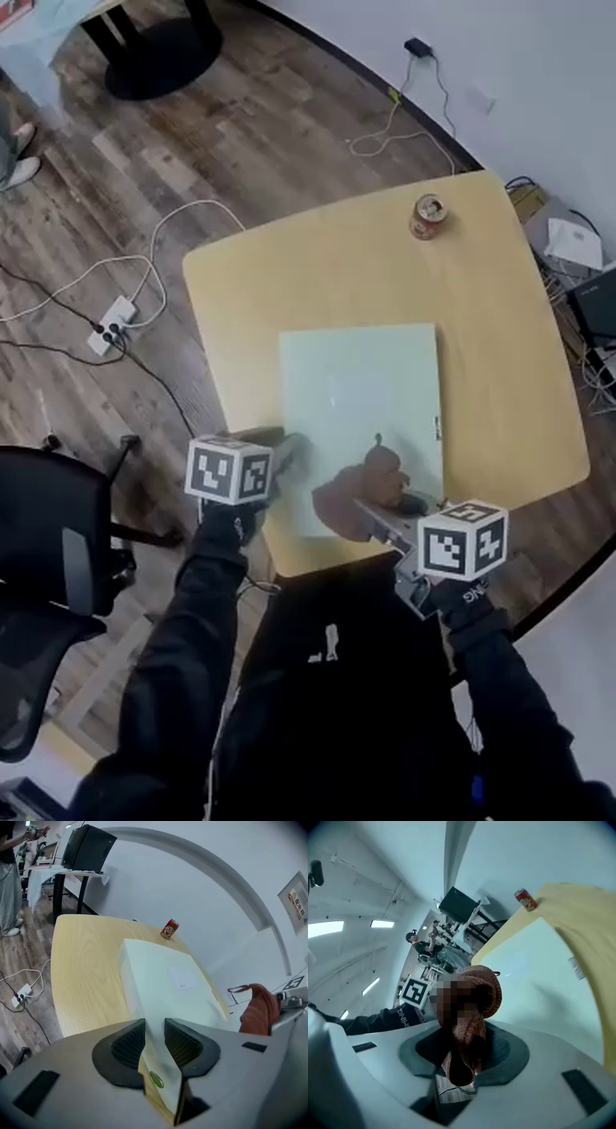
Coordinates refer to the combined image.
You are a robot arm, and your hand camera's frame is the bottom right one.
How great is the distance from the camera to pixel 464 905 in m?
1.173

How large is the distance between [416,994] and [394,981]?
5670 millimetres

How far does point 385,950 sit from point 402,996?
5.509m

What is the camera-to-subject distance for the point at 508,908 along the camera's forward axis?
3.993 feet

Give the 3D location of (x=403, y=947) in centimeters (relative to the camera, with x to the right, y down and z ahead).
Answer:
(-299.3, -140.7, 409.6)

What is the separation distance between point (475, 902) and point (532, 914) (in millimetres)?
1280

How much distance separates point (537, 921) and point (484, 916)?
1.685 m

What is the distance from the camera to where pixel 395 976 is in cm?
446.9

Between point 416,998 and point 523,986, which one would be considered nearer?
point 523,986

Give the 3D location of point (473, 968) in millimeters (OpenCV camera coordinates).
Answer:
(13, -8, 105)

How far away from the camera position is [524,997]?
0.140 m

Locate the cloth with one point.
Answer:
(476, 998)

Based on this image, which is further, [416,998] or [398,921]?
[398,921]

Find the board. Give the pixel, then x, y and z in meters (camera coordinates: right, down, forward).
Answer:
(539, 971), at (0.134, -0.006, 0.129)

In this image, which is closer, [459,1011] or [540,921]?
[459,1011]

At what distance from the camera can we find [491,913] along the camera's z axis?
1.738 m

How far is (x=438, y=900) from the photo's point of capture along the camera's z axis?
2457 mm

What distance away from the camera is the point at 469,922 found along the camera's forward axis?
1.250 metres

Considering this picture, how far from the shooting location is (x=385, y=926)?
2416 mm
